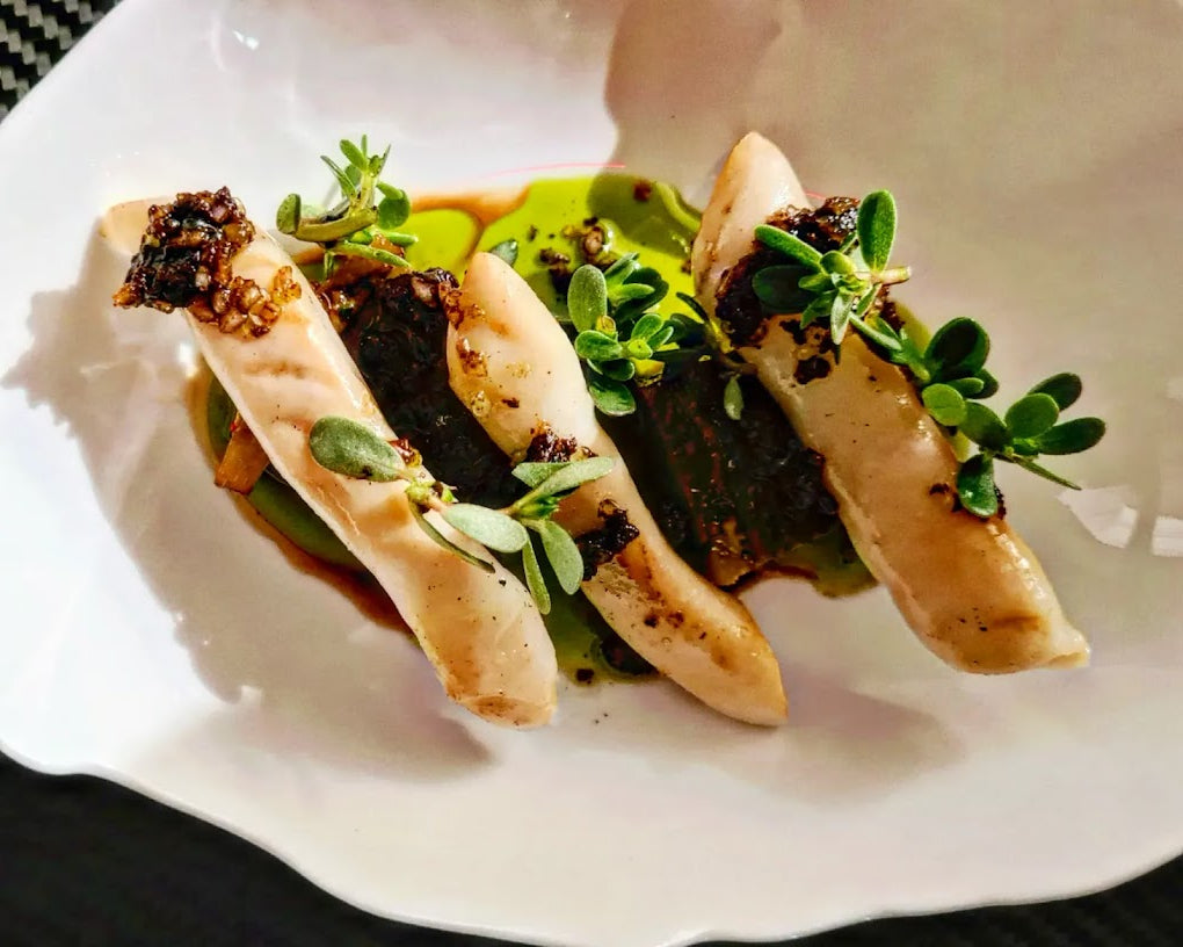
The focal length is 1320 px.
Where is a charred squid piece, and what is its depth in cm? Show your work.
Pixel: (285, 411)
Opposite edges: (162, 208), (541, 723)
Size in pixels = √((541 - 162)² + (723 - 208)²) = 639 px
True size ≈ 8.4 cm
Distance = focal length × true size / size in pixels = 1320 × 8.4 / 639 = 17.4 cm
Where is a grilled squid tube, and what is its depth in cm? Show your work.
Pixel: (886, 464)
Opposite edges: (716, 185), (1023, 667)
Size in pixels = √((1023 - 716)² + (667 - 185)²) = 571 px
True size ≈ 7.8 cm
Distance = focal length × true size / size in pixels = 1320 × 7.8 / 571 = 18.0 cm
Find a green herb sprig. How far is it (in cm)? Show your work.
Pixel: (929, 364)
Opposite edges: (759, 226), (1078, 485)
Size in pixels = √((1078 - 759)² + (485 - 226)²) = 411 px
True size ≈ 5.4 cm
Distance = focal length × true size / size in pixels = 1320 × 5.4 / 411 = 17.3 cm
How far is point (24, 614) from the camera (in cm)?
17.8
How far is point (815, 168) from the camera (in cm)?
21.0
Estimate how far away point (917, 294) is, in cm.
21.0
